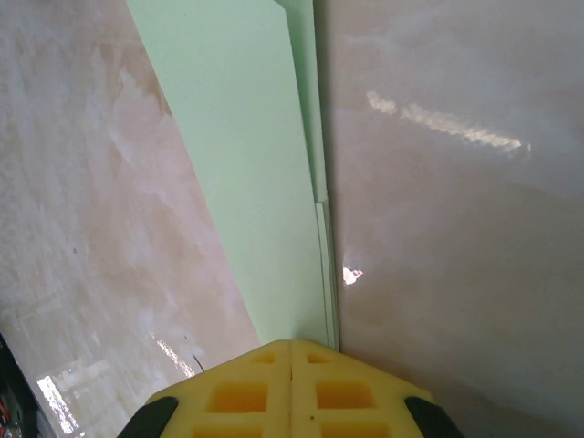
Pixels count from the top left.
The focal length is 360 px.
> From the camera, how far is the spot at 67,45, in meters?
approx. 0.150 meters
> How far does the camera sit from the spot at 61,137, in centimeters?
approx. 16.9 centimeters
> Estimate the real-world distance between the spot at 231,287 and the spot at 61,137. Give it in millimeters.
approx. 126 millimeters
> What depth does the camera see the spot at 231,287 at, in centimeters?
approx. 10.7 centimeters
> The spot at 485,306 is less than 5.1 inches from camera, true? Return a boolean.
true
